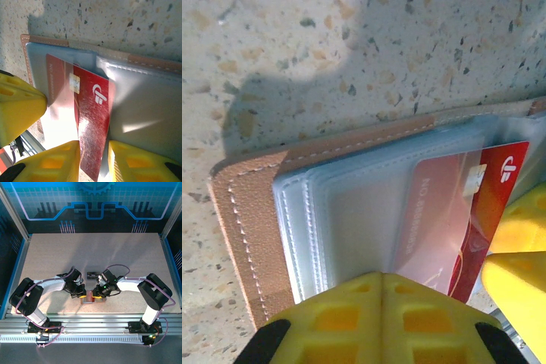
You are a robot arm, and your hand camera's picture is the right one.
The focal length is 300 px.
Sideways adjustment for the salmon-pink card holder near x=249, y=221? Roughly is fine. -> Left: 3 cm
